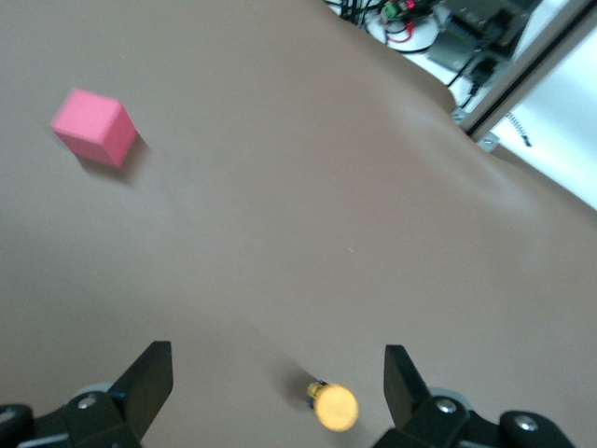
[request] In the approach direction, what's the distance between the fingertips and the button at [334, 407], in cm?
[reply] 14.9 cm.
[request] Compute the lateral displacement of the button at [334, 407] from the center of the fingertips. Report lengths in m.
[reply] About 0.040 m to the right, I think.
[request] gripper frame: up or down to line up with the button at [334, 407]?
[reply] It's down in the gripper's frame.
